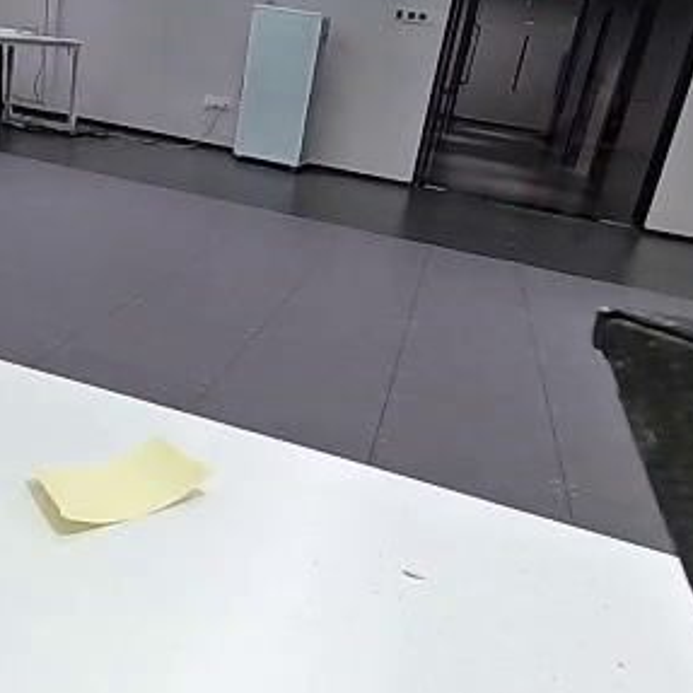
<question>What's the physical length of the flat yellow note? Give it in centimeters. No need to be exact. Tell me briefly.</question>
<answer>Tip to tip, the flat yellow note measures about 10 centimeters.</answer>
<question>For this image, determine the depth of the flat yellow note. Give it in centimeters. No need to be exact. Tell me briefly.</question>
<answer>In camera coordinates, the flat yellow note has a depth of 45 centimeters.</answer>
